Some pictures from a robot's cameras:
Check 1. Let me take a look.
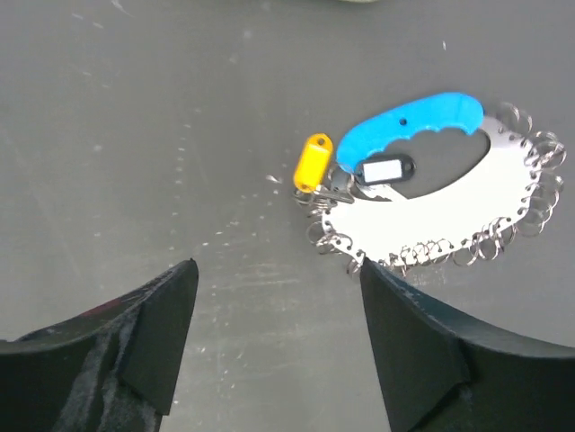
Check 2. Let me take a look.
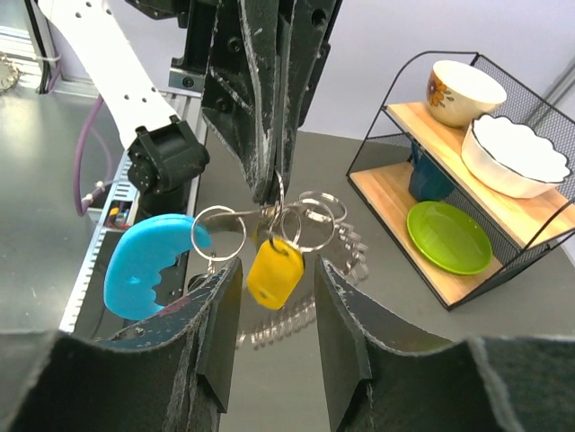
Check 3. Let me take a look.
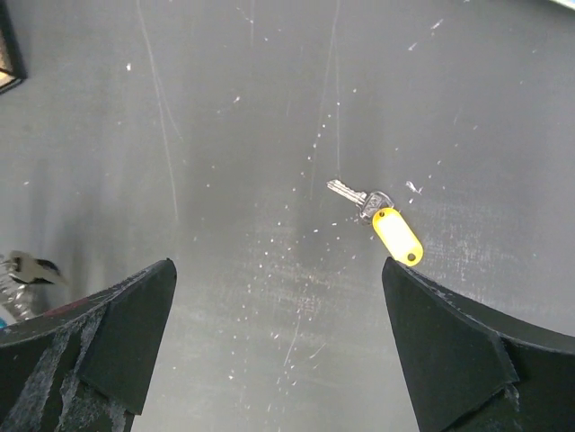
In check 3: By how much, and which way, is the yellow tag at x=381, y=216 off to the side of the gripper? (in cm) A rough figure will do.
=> right: 8
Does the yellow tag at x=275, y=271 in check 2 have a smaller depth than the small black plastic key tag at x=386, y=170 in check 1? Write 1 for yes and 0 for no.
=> 1
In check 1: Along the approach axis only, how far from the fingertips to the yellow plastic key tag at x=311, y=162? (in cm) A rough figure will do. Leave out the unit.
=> 14
